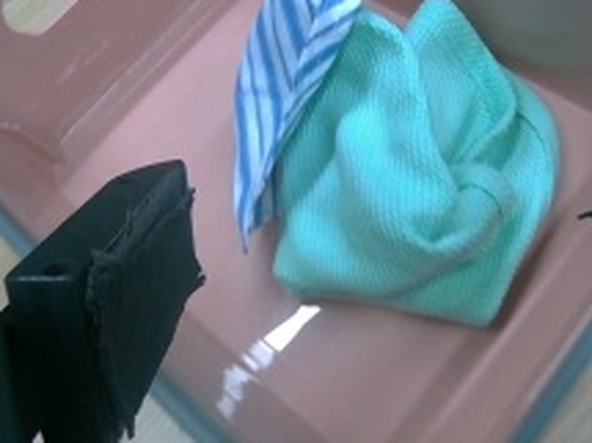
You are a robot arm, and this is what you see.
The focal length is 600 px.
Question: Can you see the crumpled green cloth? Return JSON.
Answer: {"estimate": true}

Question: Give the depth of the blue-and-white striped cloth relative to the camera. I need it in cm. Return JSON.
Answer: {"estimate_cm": 23.6}

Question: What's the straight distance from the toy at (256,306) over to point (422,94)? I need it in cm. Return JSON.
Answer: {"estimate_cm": null}

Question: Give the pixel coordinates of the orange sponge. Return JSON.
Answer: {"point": null}

